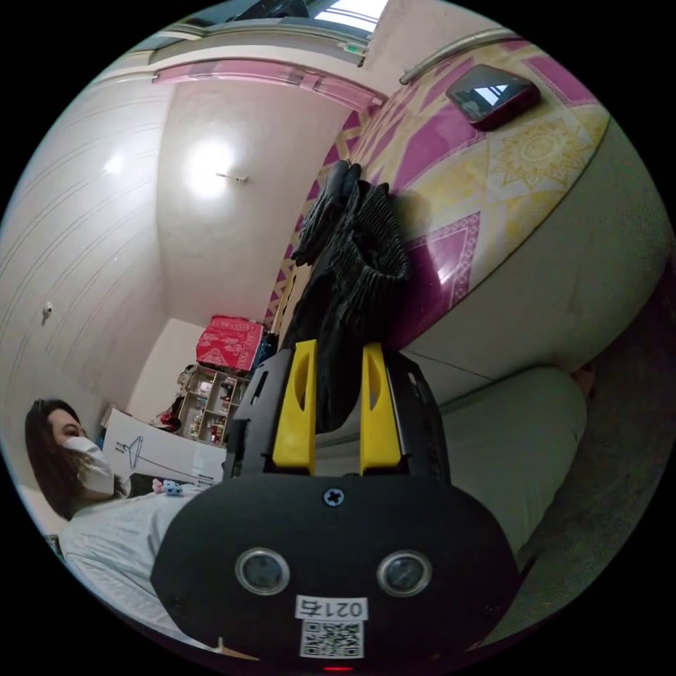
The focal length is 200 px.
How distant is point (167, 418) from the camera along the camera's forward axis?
6.652 ft

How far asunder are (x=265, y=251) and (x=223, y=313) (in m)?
1.507

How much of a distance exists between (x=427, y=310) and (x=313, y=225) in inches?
19.23

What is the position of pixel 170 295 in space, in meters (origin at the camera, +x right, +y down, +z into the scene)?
(-2.800, -0.807, 2.557)

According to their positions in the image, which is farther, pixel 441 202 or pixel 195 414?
pixel 195 414

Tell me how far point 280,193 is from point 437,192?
6.918 feet

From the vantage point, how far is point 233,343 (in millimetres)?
2902

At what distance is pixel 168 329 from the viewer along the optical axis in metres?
2.839

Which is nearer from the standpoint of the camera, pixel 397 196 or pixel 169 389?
pixel 397 196

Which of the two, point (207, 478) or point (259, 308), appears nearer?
point (207, 478)

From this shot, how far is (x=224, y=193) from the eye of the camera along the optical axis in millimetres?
1530

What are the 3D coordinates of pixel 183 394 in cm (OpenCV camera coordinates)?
(-235.6, 75.9, 241.9)

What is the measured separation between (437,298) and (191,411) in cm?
343.5

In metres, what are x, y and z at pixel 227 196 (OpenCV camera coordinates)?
(-1.184, -1.552, 1.561)

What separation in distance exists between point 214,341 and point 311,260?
2.909 metres

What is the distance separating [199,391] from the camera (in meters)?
2.603

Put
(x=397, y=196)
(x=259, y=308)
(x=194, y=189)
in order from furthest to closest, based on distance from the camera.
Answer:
(x=259, y=308) → (x=194, y=189) → (x=397, y=196)

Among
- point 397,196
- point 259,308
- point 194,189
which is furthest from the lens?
point 259,308

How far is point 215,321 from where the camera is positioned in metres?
2.968

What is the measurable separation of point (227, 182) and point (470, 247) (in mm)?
2406

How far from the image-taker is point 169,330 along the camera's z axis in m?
2.834

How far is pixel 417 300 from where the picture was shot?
140 mm

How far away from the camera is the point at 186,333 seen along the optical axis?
3.002m
